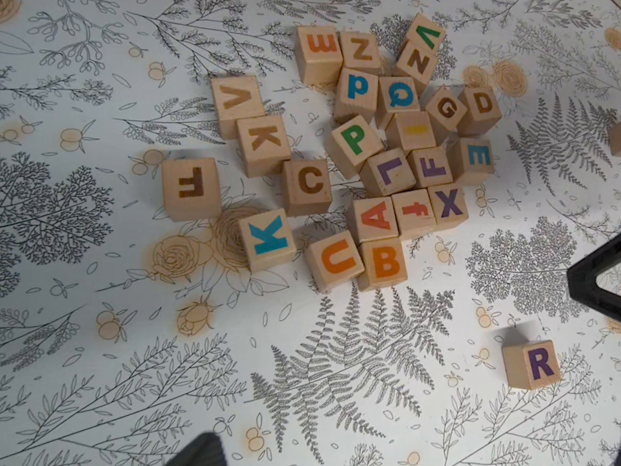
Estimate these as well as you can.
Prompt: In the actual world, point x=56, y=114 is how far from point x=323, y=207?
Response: My estimate is 7.1 in.

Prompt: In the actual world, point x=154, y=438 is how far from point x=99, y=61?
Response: My estimate is 9.4 in.

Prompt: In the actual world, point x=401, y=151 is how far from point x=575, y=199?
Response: My estimate is 7.7 in.

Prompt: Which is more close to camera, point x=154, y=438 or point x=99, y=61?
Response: Point x=154, y=438 is closest.

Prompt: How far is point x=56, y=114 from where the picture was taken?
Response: Its depth is about 12.4 in.

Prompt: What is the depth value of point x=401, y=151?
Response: That's 12.0 in.

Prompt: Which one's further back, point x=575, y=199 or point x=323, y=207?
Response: Point x=575, y=199 is the farther one.

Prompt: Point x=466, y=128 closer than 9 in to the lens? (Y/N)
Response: N.

